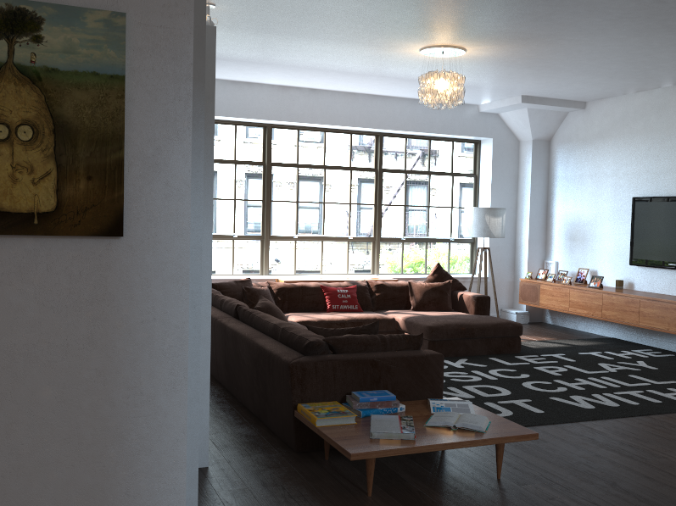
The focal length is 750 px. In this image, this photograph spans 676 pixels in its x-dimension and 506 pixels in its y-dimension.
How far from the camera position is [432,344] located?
7533 mm

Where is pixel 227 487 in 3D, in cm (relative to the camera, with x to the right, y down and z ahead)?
(-57, 121, 388)

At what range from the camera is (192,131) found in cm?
342

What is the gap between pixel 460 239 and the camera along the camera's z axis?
10.7m

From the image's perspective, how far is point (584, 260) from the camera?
973 cm

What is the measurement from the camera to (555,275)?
31.9 ft

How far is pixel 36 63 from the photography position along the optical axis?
196 centimetres

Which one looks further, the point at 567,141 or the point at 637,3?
the point at 567,141

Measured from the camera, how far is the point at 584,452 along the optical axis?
4585 millimetres

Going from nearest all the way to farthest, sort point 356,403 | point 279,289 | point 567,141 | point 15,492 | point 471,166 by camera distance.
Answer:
1. point 15,492
2. point 356,403
3. point 279,289
4. point 567,141
5. point 471,166

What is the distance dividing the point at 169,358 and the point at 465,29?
4.84 metres

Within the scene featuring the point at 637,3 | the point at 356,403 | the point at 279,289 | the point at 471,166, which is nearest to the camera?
the point at 356,403

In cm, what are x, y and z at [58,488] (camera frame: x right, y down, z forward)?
(-76, 64, 207)

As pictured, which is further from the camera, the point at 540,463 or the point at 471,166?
the point at 471,166

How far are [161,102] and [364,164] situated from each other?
810 cm

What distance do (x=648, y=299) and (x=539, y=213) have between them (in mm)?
2599

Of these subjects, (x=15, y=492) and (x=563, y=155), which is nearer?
(x=15, y=492)

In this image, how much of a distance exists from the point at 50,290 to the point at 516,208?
923 cm

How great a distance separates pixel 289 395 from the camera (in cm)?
443

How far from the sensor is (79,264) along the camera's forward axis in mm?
2055

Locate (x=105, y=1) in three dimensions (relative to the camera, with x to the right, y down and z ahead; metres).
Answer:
(-0.62, -0.68, 2.04)

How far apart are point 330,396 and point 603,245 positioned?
6048mm

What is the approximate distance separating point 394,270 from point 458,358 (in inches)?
116
